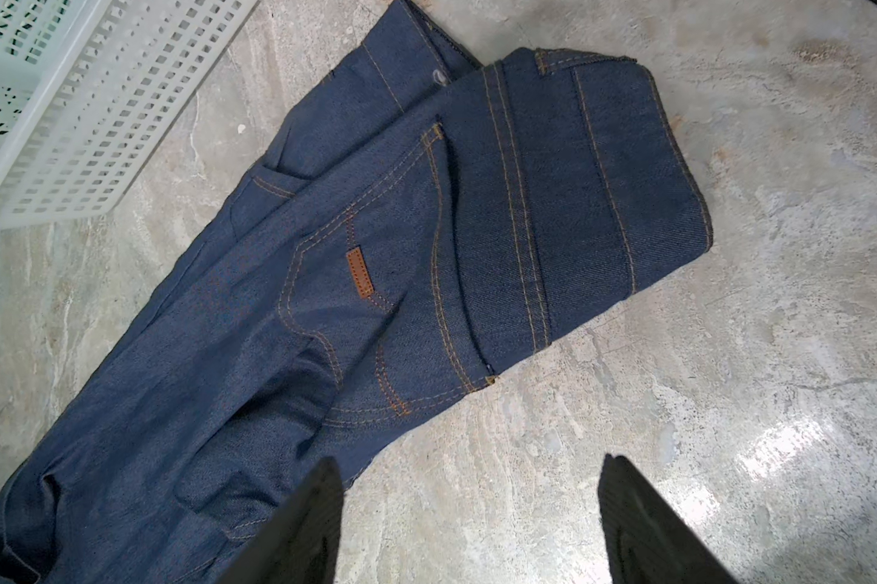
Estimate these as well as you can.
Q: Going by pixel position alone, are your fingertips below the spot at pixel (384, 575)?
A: No.
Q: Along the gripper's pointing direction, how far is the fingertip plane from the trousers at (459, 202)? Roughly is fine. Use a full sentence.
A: The forward distance from the fingertips along the gripper's axis to the trousers at (459, 202) is 17 cm.
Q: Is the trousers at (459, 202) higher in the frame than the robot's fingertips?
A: Yes.
